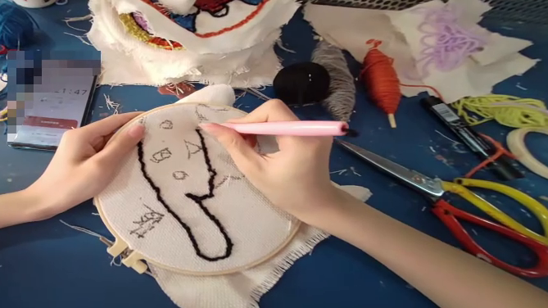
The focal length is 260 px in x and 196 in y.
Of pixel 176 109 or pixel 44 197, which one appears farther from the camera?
pixel 176 109

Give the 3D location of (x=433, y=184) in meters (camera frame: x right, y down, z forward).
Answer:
(0.142, 0.041, 0.382)

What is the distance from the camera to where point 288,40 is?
0.432 m

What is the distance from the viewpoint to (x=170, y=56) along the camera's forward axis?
0.862 feet

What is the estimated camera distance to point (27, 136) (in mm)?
189

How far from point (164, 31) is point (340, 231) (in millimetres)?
285

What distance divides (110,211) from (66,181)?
0.049 meters

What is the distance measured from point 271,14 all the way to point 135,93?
0.616 ft

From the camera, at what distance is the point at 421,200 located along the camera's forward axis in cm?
38.0

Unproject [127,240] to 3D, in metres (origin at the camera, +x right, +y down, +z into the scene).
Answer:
(-0.106, 0.094, 0.186)

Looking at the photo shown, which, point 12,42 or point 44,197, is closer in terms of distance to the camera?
point 44,197

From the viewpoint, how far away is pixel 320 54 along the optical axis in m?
0.395

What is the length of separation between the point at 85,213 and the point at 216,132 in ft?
0.503

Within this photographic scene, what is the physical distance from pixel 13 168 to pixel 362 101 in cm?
42.0

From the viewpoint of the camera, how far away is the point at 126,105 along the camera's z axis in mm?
262

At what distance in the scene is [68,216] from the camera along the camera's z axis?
0.186 meters

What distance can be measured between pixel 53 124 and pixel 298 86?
267 mm

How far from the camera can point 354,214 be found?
0.262 m

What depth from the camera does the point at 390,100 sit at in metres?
0.405

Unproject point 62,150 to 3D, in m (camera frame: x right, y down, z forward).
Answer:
(-0.151, -0.002, 0.157)
